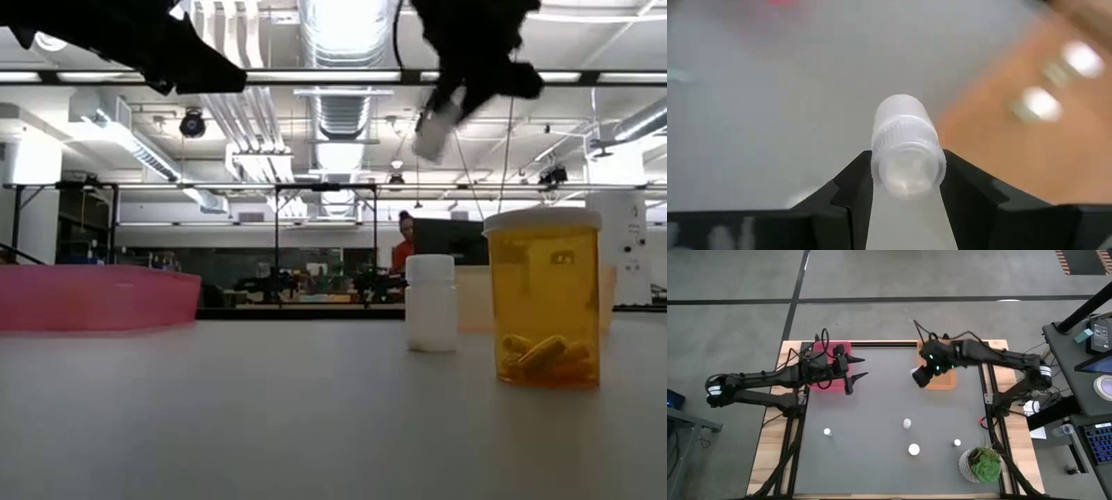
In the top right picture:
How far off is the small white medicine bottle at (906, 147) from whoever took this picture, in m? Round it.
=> ~0.10 meters.
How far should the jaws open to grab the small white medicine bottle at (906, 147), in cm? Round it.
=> ~3 centimeters.
